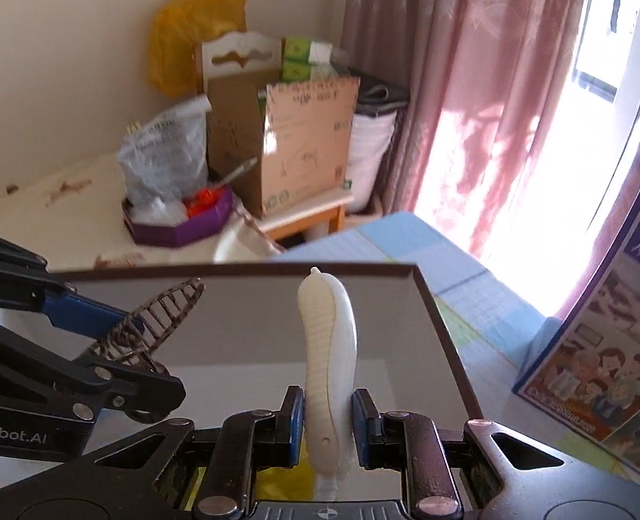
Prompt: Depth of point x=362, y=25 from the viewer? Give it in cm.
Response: 146.6

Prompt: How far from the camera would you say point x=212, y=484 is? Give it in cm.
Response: 5.8

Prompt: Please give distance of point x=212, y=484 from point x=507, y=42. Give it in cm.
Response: 140.7

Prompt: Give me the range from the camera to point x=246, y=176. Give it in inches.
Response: 41.4

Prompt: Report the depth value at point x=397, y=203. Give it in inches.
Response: 61.5

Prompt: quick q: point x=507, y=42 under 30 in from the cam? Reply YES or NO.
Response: NO

